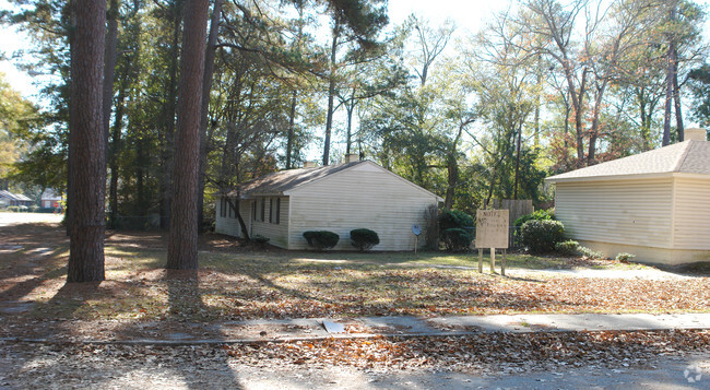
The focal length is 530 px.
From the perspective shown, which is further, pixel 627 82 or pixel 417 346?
pixel 627 82

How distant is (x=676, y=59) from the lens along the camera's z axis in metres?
31.6

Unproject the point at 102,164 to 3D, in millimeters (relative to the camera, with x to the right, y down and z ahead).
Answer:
(-4705, -569, 9781)

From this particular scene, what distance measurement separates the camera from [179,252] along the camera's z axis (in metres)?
12.0

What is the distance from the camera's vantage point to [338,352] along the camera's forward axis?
579 cm

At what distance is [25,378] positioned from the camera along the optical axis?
4.54 metres

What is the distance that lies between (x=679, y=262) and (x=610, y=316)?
10308 mm

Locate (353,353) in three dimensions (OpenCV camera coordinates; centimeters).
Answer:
(-2, 174, 576)

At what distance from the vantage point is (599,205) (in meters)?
19.1

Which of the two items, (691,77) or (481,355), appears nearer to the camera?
(481,355)

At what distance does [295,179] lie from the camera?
76.7 feet

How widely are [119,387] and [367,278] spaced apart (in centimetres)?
829

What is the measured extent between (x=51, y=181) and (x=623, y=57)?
34.1 m

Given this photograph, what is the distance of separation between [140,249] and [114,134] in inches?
691

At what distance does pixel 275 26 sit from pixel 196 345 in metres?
15.4

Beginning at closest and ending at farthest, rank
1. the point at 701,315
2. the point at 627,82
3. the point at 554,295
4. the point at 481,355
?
the point at 481,355, the point at 701,315, the point at 554,295, the point at 627,82

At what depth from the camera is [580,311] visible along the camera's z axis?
326 inches

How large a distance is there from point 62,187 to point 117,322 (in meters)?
32.9

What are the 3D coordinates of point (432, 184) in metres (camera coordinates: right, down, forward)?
(5.46, -0.77, 37.28)

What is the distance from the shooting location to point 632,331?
6.99 meters

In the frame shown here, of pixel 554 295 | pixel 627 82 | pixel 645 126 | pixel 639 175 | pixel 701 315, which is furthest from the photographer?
pixel 645 126

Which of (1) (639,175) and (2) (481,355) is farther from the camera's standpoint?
(1) (639,175)

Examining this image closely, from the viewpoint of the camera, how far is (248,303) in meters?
8.59
